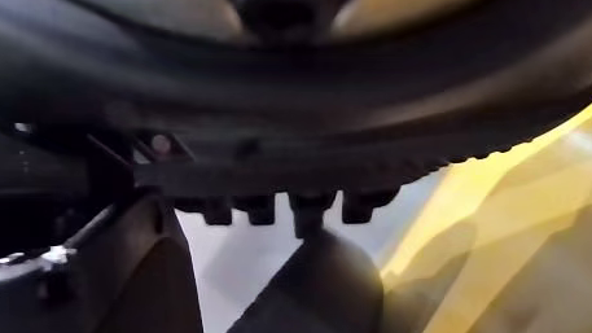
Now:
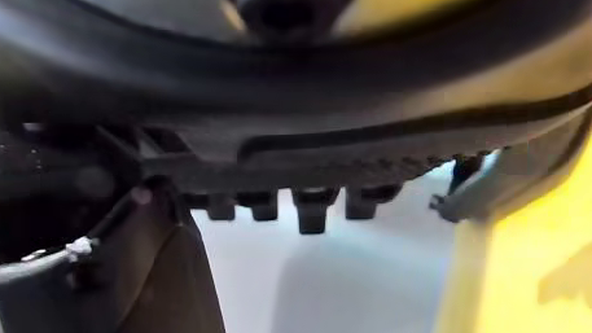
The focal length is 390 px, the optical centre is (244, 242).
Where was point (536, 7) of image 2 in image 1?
on the gripper
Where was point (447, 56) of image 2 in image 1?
on the gripper
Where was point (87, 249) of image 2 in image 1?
moved
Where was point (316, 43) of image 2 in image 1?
on the gripper
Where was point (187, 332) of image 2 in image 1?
on the gripper
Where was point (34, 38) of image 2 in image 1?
moved
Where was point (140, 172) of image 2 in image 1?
on the gripper
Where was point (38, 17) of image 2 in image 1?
moved
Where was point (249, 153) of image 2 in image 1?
on the gripper
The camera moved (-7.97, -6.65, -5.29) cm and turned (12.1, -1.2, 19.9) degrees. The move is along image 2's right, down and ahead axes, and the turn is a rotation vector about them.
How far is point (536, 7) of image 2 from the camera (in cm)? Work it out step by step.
Same point in image 1: it moves with the camera, so can't triangulate
Depth by eye ≈ 4.9 cm
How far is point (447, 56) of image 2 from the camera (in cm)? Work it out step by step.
Same point in image 1: it moves with the camera, so can't triangulate
Depth by eye ≈ 5.2 cm
